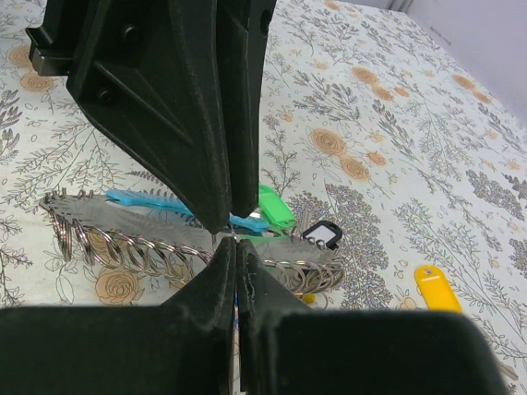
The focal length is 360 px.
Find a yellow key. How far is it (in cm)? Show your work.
Position in the image: (433, 283)
Edge pixels: (423, 298), (450, 284)
Size in the image = sqrt((450 - 423)**2 + (298 - 284)**2) = 30 px
True size ~ 2.3 cm
Depth = focal length * true size / size in the image = 360 * 2.3 / 30 = 27.6 cm
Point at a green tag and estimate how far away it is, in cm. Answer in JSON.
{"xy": [279, 216], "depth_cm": 27.9}
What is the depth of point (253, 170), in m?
0.150
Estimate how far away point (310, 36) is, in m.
0.529
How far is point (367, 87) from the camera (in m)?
0.475
